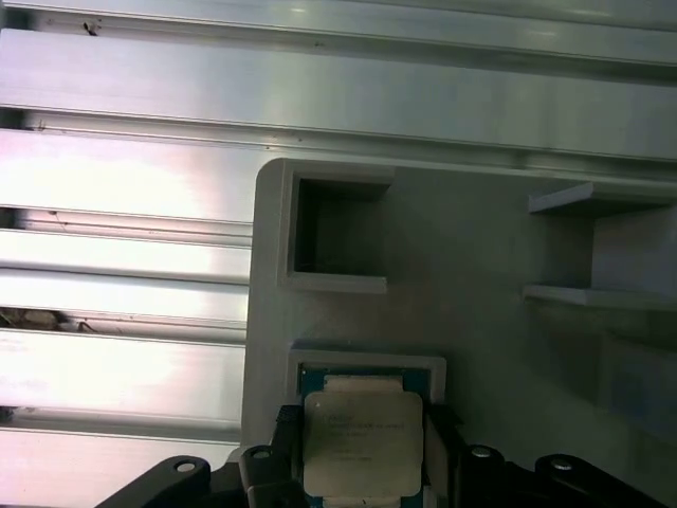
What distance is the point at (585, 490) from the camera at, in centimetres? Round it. Looks like 9 centimetres.
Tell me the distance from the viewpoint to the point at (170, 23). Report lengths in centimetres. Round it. Looks like 17 centimetres.
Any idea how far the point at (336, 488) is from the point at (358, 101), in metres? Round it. Somewhere around 0.15 metres.
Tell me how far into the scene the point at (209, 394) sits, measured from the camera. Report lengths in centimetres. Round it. Estimated at 17 centimetres.
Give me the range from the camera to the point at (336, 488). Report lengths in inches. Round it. The depth is 6 inches.
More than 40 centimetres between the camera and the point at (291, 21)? No
